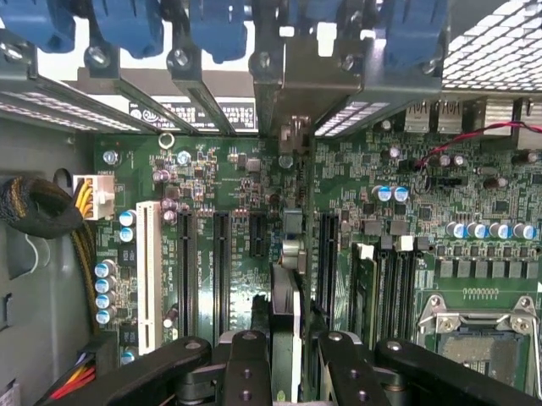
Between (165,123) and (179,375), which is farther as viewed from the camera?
(165,123)

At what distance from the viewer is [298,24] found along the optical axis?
0.077 m

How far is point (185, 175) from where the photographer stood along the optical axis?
0.191 meters

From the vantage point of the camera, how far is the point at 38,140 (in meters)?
0.154

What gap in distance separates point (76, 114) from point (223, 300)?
4.87 inches

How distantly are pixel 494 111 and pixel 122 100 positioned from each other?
170 mm

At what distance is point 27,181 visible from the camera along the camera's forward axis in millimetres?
137

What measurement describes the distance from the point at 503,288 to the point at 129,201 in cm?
23.0

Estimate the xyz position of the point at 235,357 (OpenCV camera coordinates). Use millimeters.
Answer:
(-10, 42, 92)

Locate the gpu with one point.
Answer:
[287,287]

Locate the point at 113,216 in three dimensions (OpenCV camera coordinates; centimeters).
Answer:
(-9.0, 0.6, 19.1)

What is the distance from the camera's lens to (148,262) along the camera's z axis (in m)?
0.185

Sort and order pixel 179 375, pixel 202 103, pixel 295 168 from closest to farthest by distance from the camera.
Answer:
pixel 179 375 → pixel 202 103 → pixel 295 168

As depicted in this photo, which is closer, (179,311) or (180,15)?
(180,15)

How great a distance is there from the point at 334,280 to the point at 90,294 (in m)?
0.143

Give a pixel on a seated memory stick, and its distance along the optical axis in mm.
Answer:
(363, 295), 186 mm

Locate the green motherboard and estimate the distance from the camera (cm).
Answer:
(373, 168), 19.3 cm

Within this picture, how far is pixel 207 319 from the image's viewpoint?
19.8cm

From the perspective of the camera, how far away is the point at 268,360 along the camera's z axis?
0.300ft

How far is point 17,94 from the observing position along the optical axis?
9.6 centimetres

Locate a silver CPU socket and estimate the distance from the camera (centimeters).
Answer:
[478,339], 20.1 centimeters
